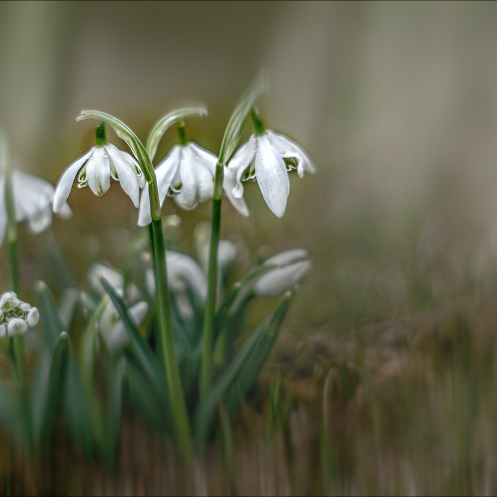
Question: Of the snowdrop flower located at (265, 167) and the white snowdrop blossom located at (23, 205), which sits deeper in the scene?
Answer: the white snowdrop blossom

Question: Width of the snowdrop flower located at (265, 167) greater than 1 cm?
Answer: yes

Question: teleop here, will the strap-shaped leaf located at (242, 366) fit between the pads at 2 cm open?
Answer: yes

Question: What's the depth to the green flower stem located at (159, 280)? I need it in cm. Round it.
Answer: approximately 13 cm

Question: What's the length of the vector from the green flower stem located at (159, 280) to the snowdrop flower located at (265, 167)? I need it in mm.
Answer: approximately 43 mm

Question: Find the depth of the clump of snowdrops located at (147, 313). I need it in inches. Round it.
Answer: approximately 6 in

